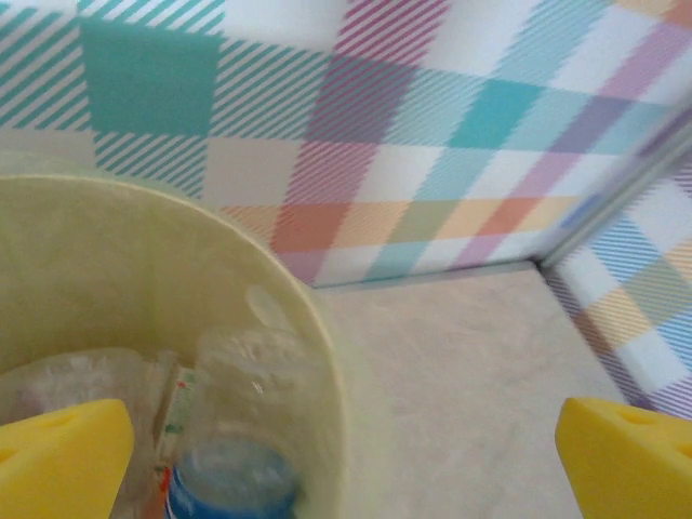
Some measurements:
1. What's the z-distance of the spot at (604, 273) from the camera?
(A) 30.7 inches
(B) 54.4 inches
(C) 17.3 inches
(D) 9.8 inches
A
2. The blue-capped bottle at (233, 484) is how far from the camera?
(A) 8.1 inches
(B) 3.7 inches
(C) 17.7 inches
(D) 38.6 inches
A
3. Tell me how far into the scene the spot at (629, 167) sits, measured from the camera.
(A) 27.0 inches
(B) 14.5 inches
(C) 4.2 inches
(D) 7.8 inches
A
4. Let me check the distance from the blue-capped bottle at (233, 484) to the spot at (357, 237).
(A) 7.7 inches
(B) 15.7 inches
(C) 3.8 inches
B
5. Need the closer of the spot at (491, 222) and the spot at (357, 237) to the camera.
(A) the spot at (357, 237)
(B) the spot at (491, 222)
A
6. How do the spot at (454, 213) and the spot at (88, 449) compare, which is closer to the camera?
(A) the spot at (454, 213)
(B) the spot at (88, 449)
B
7. I'd like the distance from the camera to the spot at (173, 227).
(A) 6.2 inches
(B) 16.5 inches
(C) 10.1 inches
C
